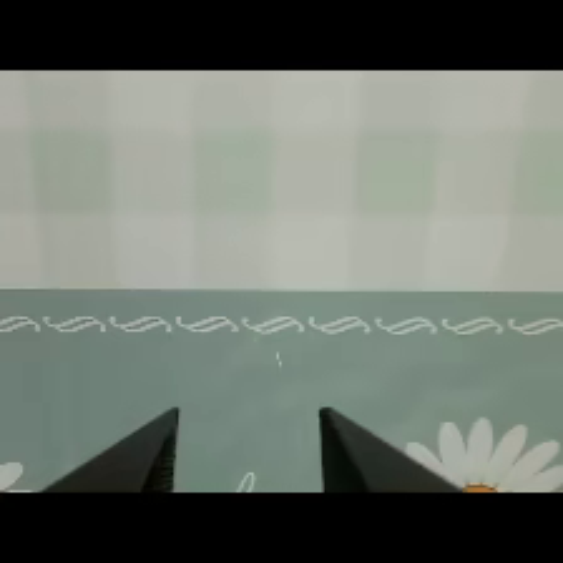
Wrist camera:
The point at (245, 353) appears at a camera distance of 326 millimeters.
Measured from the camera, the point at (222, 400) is 334 millimeters away.
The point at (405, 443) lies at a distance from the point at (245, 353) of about 111 millimeters.
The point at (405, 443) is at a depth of 341 millimeters.
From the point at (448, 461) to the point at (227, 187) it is 207 millimeters.
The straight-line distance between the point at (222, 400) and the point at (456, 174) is 177 millimeters.
